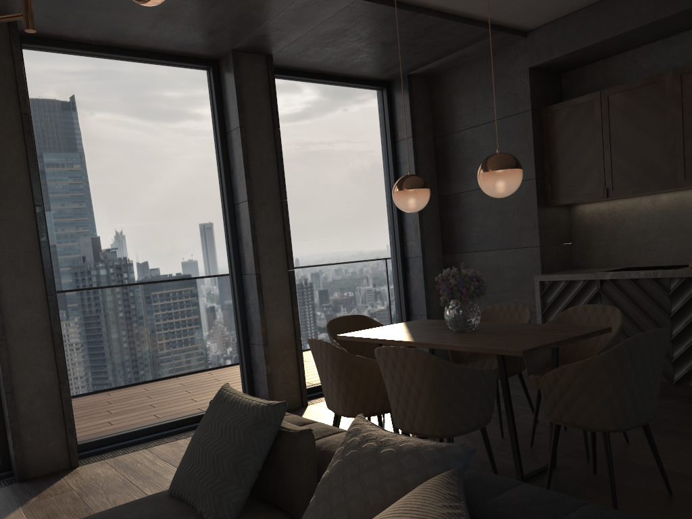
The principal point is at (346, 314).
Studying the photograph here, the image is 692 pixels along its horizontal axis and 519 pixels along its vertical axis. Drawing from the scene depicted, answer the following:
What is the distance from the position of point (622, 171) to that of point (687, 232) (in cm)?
71

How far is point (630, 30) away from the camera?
14.7ft

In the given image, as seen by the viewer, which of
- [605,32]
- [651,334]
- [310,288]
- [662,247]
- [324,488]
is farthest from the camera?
[310,288]

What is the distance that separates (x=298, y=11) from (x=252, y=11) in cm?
32

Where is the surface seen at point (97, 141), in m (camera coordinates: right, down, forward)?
(-1.86, -1.29, 4.47)

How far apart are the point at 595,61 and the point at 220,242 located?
361 centimetres

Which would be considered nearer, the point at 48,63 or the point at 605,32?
the point at 48,63

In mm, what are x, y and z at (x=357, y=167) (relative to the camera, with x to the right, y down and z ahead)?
(118, -1460, 5931)

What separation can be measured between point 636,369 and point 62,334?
376 cm

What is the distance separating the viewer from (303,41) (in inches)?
187

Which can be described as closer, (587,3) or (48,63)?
(48,63)

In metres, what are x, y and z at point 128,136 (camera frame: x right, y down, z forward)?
(-1.68, -1.37, 4.60)

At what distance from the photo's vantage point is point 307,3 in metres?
4.05

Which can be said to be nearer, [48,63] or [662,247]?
[48,63]

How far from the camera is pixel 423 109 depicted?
20.0ft

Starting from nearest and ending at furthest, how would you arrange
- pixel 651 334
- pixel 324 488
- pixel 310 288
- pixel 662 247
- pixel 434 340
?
pixel 324 488
pixel 651 334
pixel 434 340
pixel 662 247
pixel 310 288

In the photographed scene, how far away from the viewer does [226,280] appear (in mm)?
5113

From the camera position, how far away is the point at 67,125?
4.34m

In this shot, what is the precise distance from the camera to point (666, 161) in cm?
451

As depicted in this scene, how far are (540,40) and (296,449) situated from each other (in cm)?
447

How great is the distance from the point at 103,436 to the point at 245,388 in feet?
4.01

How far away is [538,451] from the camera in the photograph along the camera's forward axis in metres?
3.60

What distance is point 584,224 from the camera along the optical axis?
548 centimetres
